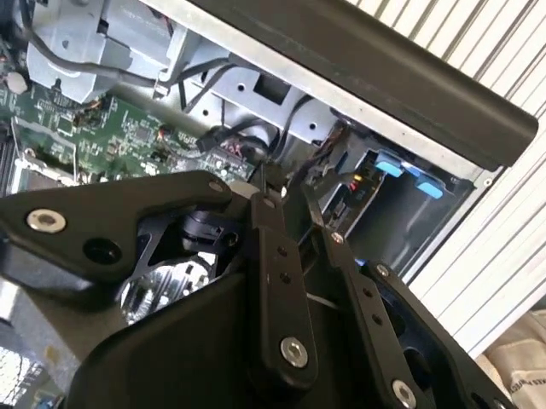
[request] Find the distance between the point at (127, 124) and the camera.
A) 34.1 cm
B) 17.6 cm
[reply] A)
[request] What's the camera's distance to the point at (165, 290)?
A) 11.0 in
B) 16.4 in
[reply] B)
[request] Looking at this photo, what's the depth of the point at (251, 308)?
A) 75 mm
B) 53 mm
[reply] A)
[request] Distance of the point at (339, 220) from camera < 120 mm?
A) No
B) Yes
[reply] A)
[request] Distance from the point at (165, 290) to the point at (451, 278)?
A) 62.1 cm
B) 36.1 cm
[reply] B)
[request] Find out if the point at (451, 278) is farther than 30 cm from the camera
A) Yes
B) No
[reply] A)
